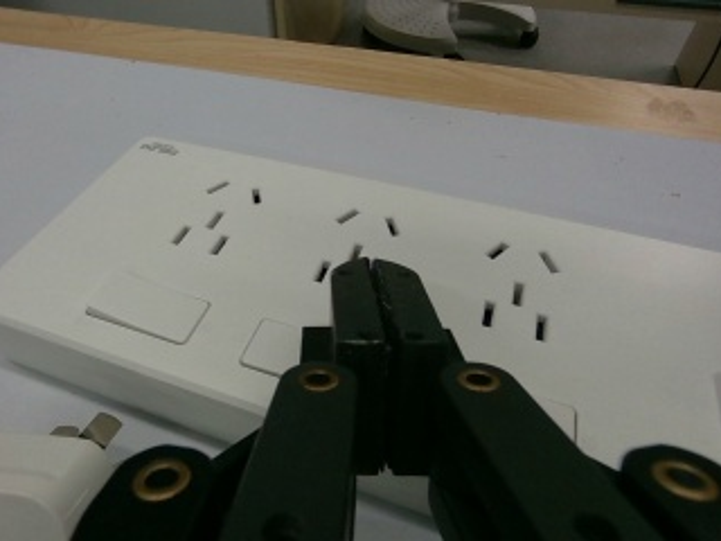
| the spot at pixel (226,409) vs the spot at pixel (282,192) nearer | the spot at pixel (226,409) |
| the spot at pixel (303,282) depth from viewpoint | 13 centimeters |
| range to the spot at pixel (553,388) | 11 centimeters |
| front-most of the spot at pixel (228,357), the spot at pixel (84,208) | the spot at pixel (228,357) |
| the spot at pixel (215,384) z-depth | 11 centimeters |
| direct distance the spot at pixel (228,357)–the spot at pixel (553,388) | 7 centimeters |
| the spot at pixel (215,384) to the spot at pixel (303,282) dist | 4 centimeters |
